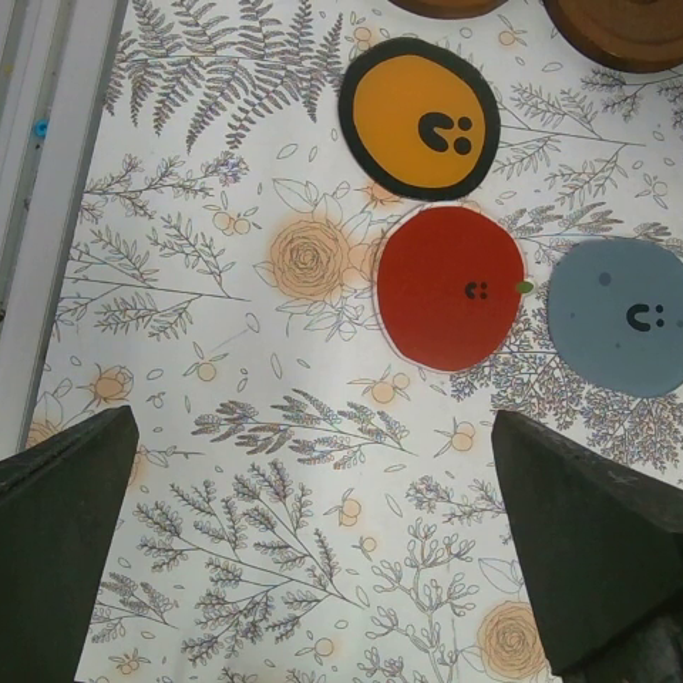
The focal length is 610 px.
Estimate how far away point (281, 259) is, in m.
0.313
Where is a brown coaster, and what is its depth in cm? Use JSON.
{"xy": [638, 36], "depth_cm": 32.4}
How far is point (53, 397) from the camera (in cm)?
30.1
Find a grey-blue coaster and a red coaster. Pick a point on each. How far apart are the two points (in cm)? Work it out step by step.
Grey-blue coaster: pixel (625, 323), depth ≈ 32.3 cm
Red coaster: pixel (453, 273), depth ≈ 31.8 cm
Offset across the image ≈ 9.6 cm
Depth offset = 32.3 - 31.8 = 0.5 cm
Total distance = √(offset across the image² + depth offset²) = √(9.6² + 0.5²) = 9.6 cm
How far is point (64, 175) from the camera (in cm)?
31.9
